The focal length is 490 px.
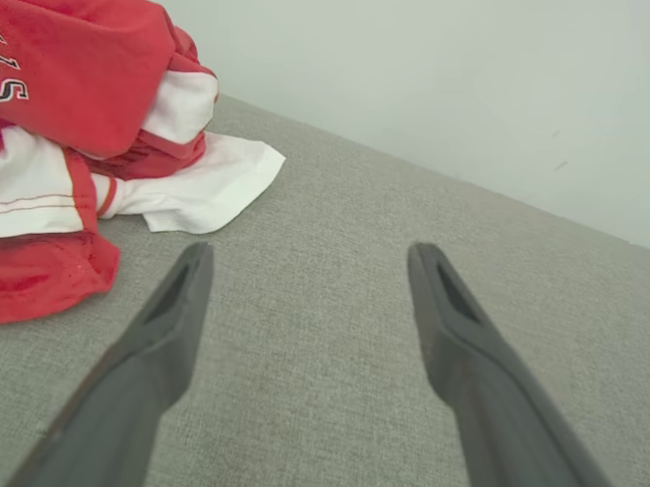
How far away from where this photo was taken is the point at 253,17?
54.0 cm

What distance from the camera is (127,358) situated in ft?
0.239

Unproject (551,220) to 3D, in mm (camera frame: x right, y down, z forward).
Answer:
(195, -21, 433)

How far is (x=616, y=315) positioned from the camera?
338mm

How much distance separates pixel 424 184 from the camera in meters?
0.401

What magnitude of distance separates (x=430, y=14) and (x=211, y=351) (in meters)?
0.464

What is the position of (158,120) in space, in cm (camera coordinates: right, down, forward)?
(-8.4, -6.1, 23.8)

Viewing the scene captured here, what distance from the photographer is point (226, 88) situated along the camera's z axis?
59.1 centimetres

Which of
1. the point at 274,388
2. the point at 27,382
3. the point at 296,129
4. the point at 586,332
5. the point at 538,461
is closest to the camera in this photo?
the point at 538,461

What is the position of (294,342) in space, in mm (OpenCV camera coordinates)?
(-14, 46, 230)

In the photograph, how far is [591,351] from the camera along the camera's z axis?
0.298 metres

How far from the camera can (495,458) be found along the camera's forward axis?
0.222 ft

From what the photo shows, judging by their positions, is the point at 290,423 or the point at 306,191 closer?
the point at 290,423

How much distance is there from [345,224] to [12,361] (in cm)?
19.3

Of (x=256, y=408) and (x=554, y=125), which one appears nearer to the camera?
(x=256, y=408)

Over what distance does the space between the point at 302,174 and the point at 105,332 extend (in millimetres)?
181

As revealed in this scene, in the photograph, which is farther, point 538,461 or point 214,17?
point 214,17

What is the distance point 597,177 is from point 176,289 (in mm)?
668

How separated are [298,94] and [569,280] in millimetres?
376

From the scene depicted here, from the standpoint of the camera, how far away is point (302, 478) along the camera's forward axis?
0.625 ft

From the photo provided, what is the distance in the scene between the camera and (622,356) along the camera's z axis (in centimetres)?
30.5

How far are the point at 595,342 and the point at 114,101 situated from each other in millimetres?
302

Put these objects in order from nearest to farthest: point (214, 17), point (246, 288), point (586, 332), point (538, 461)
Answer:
point (538, 461), point (246, 288), point (586, 332), point (214, 17)
